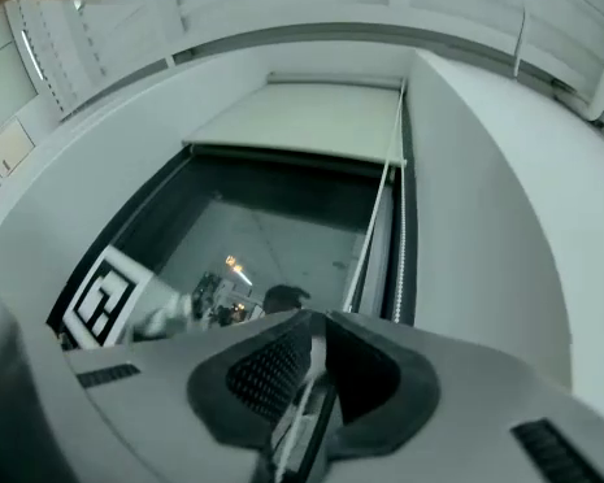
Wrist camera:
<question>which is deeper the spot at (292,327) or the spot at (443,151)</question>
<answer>the spot at (443,151)</answer>
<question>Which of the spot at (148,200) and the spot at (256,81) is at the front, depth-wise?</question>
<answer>the spot at (148,200)</answer>
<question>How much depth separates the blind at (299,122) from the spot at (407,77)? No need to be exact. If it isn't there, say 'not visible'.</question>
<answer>10 centimetres</answer>
